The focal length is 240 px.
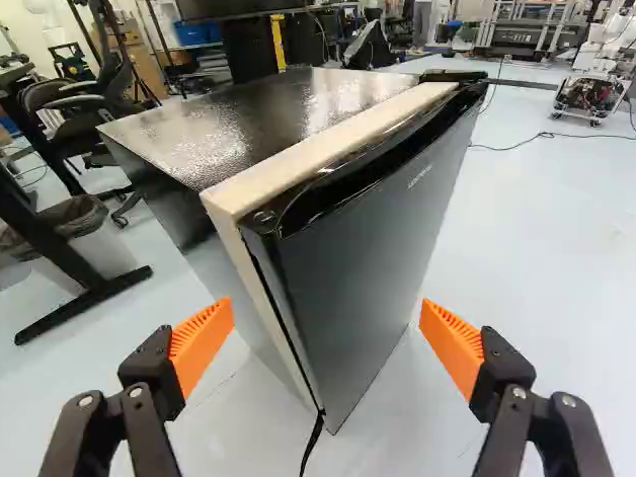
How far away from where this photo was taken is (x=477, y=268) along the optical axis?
1068mm

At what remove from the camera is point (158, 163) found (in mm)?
257

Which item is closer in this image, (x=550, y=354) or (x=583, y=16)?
(x=550, y=354)

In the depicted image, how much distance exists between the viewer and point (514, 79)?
3.55 meters

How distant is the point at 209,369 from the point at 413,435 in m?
0.69

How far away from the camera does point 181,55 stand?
3.88 m

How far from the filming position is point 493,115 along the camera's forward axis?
252.7cm

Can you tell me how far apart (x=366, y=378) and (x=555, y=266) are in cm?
107.7

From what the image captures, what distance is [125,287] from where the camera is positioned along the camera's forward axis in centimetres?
113.4

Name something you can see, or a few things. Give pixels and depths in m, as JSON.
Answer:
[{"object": "pale strip", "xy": [324, 148], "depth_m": 0.243}, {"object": "door", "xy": [373, 251], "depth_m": 0.303}]

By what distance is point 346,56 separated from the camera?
16.008ft

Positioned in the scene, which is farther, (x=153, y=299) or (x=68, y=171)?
(x=68, y=171)

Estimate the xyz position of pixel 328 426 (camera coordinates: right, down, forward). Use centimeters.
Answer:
(2.8, 48.7, 59.6)

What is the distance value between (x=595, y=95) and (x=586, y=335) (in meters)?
2.72

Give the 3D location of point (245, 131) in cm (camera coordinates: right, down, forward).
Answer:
(-8.7, -12.9, 30.3)

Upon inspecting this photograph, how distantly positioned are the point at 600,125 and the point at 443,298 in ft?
9.55

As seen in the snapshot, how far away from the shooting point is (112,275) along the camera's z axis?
1140mm

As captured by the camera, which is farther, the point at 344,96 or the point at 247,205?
the point at 344,96
